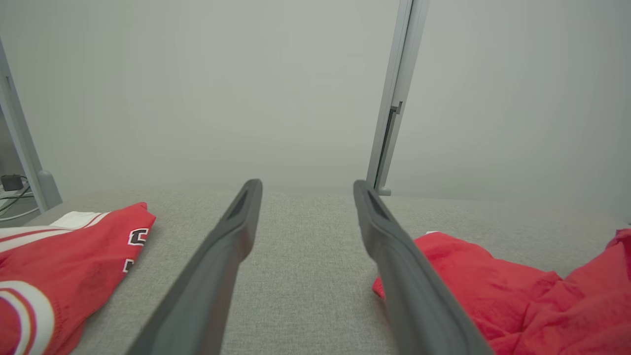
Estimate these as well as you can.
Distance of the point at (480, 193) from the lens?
The camera is 76.9 centimetres from the point at (480, 193).
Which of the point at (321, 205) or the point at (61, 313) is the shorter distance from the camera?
I'd say the point at (61, 313).
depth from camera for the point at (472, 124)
67.5 centimetres, roughly.
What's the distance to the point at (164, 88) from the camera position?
I'd say 60.1 centimetres.
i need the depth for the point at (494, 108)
About 65.8 centimetres from the camera.
